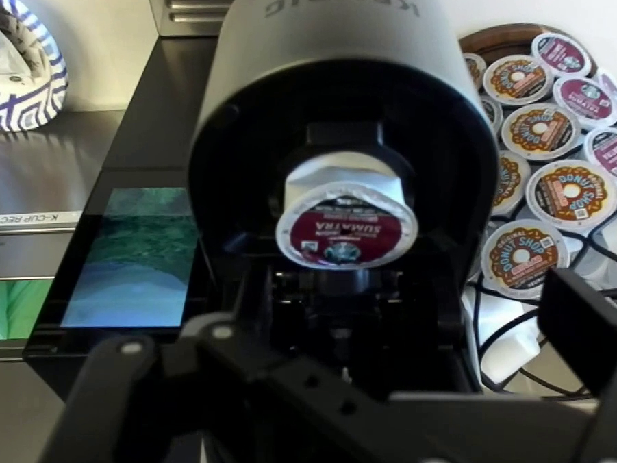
Point to the coffee maker, then give the depth in cm.
340,40, 16 cm
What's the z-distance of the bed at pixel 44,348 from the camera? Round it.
No bed in view, so I can't say.
